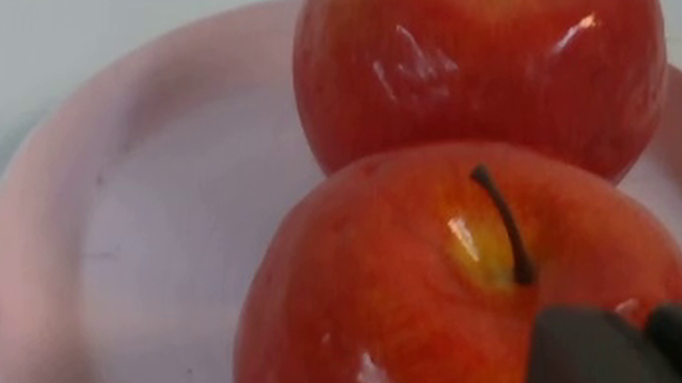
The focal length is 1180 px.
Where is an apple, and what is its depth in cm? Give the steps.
Position in the image: (481, 10)
Endpoints: (300, 17), (664, 27)
Span in pixels = √((664 − 300)² + (27 − 17)²) = 364 px
True span ≈ 7.4 cm
Distance from the camera = focal length × true span / span in pixels = 1180 × 7.4 / 364 = 24.0 cm
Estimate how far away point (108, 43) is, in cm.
35.0
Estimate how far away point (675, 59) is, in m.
0.324
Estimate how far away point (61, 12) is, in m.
0.364
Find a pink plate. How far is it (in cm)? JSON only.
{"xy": [139, 206], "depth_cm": 29.8}
